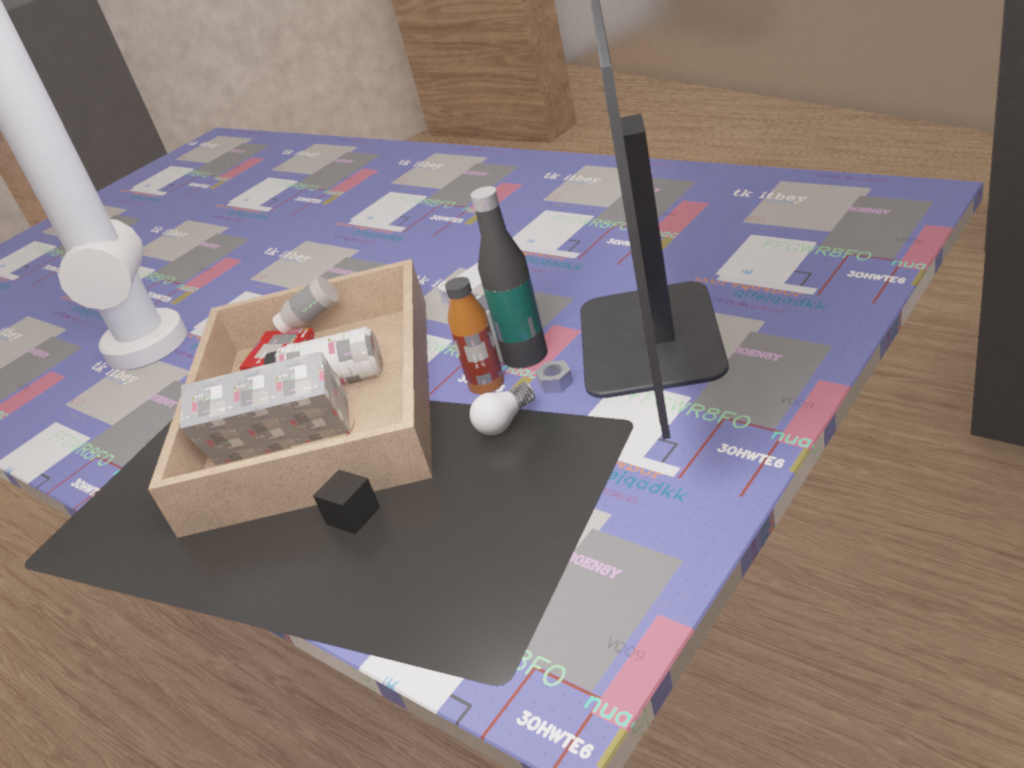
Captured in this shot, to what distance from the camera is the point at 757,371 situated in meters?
1.068

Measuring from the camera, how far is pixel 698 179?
1504 millimetres

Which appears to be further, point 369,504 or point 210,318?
point 210,318

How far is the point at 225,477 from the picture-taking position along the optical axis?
1.015 meters

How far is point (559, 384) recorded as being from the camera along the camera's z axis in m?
1.111

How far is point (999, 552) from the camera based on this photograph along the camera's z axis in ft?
5.837

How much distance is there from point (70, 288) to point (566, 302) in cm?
70.8

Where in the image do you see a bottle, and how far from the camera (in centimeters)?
[306,305], 128.1 centimeters

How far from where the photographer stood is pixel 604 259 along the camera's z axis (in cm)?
135.9

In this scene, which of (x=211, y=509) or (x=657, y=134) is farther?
(x=657, y=134)

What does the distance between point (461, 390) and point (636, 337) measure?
0.752 ft

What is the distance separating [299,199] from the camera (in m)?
1.823

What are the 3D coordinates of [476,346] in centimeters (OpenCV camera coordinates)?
(-4.2, -4.5, 111.0)

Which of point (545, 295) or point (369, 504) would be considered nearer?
point (369, 504)

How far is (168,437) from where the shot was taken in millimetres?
1090

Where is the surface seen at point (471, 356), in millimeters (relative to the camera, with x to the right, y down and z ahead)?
(-49, -33, 1118)

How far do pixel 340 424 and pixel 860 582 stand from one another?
1160 mm

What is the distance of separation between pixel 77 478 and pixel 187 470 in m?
0.206
